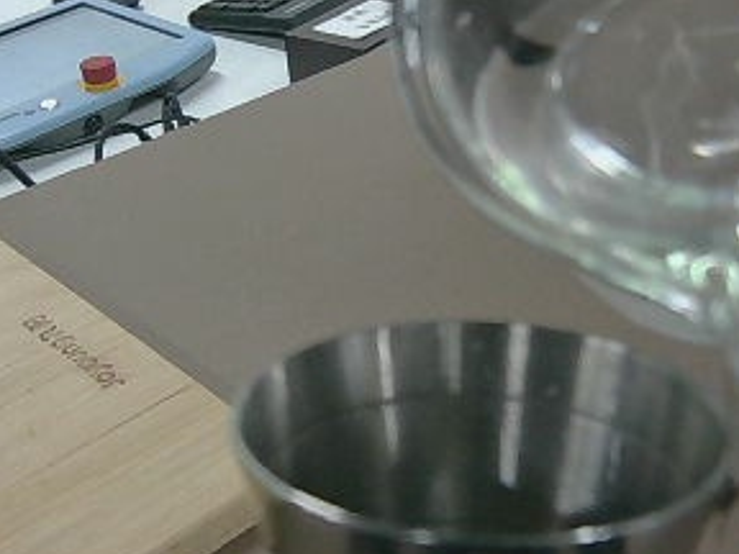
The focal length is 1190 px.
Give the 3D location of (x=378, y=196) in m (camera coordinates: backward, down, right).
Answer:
(-0.615, -0.042, 0.005)

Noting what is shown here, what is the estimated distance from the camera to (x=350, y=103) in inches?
28.30

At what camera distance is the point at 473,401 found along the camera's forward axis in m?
0.141

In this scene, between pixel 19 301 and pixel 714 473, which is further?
pixel 19 301

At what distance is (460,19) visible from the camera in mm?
106

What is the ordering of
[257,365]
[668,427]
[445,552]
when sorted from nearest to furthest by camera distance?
[445,552], [668,427], [257,365]

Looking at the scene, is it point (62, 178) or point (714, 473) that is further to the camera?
point (62, 178)

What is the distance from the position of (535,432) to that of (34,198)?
54.1 centimetres

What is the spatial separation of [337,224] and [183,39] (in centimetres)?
49.1

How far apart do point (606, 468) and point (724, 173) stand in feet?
0.151

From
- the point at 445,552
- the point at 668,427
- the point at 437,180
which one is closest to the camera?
the point at 445,552

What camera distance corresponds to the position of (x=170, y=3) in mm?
1208

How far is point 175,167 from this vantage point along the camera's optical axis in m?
0.661

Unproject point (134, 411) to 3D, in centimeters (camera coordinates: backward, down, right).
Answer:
(-45.2, 5.0, -8.8)

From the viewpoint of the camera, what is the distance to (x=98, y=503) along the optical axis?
0.412 metres

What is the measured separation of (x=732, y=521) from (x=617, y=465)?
0.292 metres

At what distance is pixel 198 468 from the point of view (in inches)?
16.66

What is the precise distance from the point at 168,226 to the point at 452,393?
1.573ft

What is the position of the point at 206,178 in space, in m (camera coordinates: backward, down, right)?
(-0.646, -0.054, -0.089)

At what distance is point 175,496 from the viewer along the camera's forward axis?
412 mm

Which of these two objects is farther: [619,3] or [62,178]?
[62,178]

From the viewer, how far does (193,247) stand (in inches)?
23.06

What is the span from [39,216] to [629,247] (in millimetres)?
553
